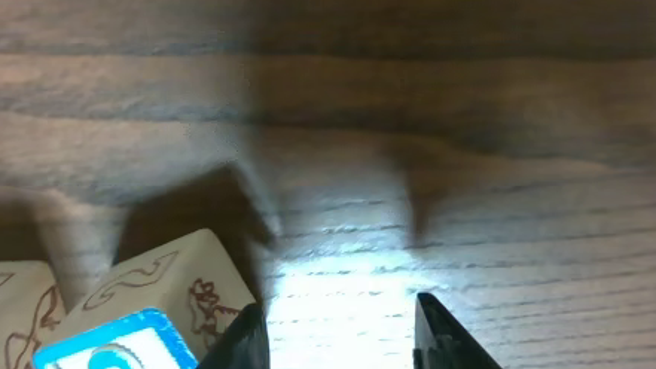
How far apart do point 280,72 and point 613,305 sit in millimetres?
93

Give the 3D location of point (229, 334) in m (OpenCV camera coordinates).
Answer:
(-0.016, 0.024, 0.079)

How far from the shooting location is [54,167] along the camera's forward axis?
0.108m

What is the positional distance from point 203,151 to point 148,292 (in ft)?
0.104

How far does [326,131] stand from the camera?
10.2cm

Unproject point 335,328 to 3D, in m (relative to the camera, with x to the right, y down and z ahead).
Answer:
(0.002, 0.035, 0.119)

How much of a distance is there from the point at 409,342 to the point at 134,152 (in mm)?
79

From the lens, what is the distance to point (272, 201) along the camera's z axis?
0.108m

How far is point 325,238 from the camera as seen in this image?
111 millimetres

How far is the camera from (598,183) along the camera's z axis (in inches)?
4.04

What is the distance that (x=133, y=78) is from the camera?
10.0 centimetres

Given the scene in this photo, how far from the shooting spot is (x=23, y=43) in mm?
99

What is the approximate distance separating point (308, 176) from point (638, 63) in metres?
0.070

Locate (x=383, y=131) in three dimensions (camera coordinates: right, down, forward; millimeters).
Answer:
(12, -11, 101)

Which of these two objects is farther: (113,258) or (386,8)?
(113,258)

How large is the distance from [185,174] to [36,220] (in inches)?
1.54

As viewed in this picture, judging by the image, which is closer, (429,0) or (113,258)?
(429,0)

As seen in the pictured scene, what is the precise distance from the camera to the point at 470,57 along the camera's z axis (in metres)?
0.095

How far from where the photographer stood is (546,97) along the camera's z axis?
0.318 feet

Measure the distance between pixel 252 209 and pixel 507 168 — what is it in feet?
0.185
